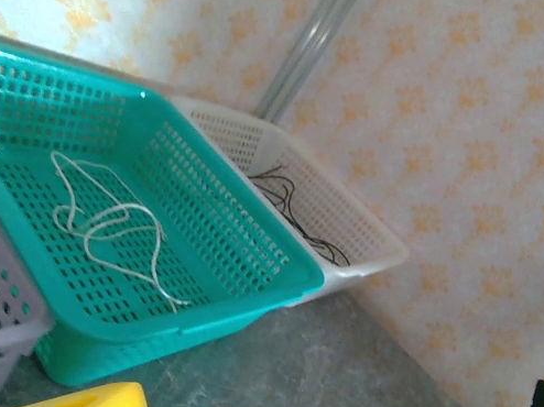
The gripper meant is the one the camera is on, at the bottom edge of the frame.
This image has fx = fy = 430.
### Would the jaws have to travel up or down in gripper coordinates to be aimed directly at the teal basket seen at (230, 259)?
Down.

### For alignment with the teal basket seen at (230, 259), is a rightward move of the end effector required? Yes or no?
No.

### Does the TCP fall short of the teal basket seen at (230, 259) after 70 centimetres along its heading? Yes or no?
No.

